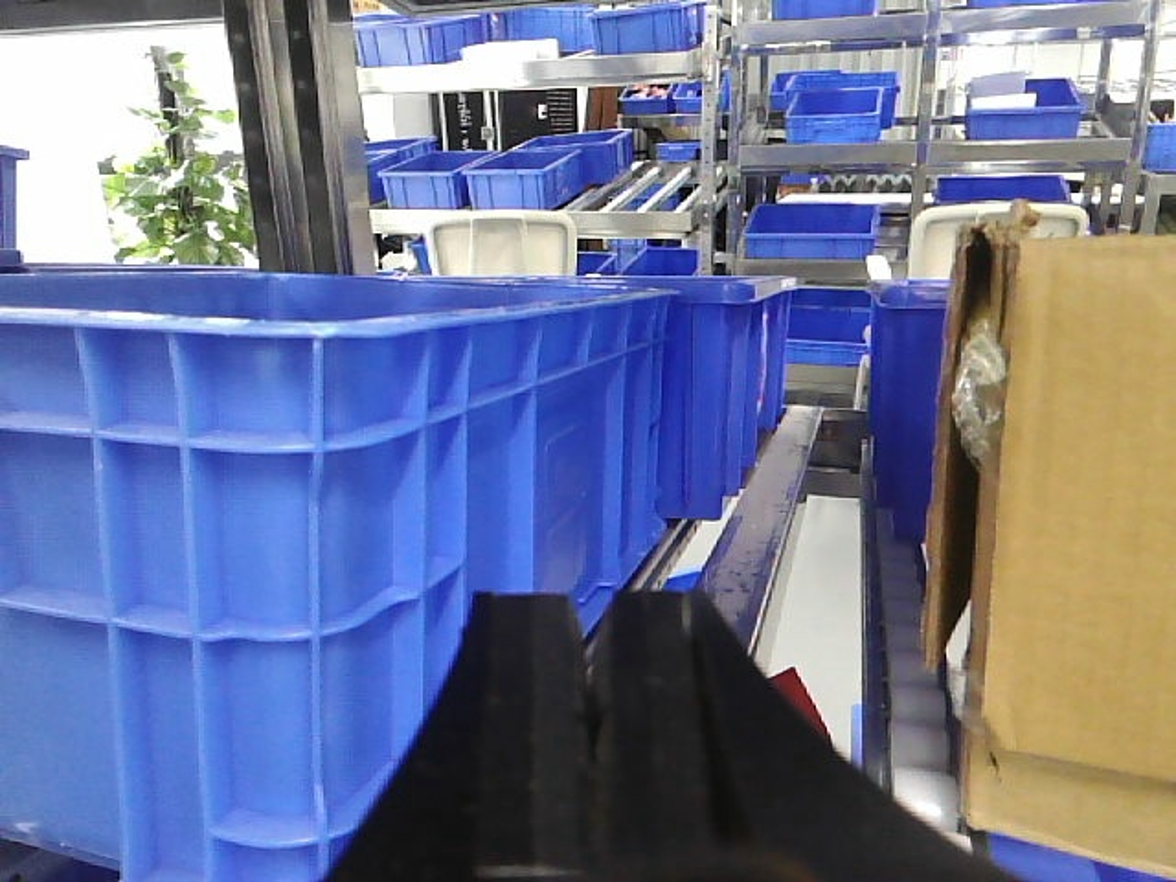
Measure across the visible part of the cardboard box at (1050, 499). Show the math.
Real size ≈ 18.6 cm
Opposite edges: (1050, 241), (1050, 844)
Size in pixels = 844 - 241 = 603 px
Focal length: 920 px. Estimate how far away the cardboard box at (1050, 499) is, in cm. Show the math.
Distance from the camera = focal length * real size / size in pixels = 920 * 18.6 / 603 = 28.4 cm
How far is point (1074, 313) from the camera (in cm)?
25.9
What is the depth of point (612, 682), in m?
0.094
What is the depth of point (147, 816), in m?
0.247
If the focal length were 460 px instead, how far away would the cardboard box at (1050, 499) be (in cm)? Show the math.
Distance from the camera = focal length * real size / size in pixels = 460 * 18.6 / 603 = 14.2 cm
